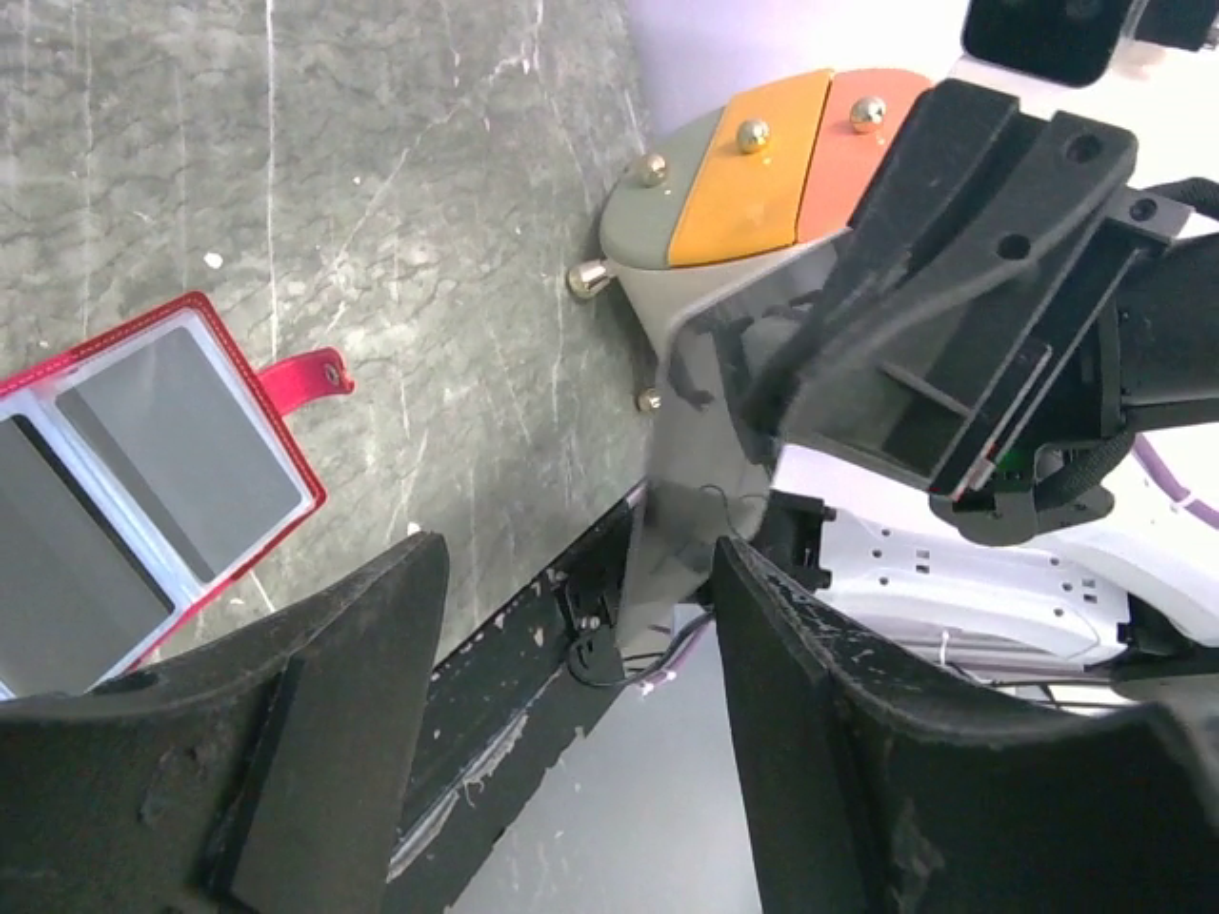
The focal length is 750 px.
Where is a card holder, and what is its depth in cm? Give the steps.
Location: (155, 423)
Endpoints: (85, 344), (206, 603)
Span in the image = √((206 − 85)² + (603 − 344)²) = 286 px
Physical span ≈ 10.3 cm
Distance from the camera = focal length × physical span ÷ span in the image = 750 × 10.3 ÷ 286 = 27.0 cm
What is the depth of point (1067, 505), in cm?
30.8
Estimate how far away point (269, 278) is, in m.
0.328
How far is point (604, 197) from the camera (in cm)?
59.6
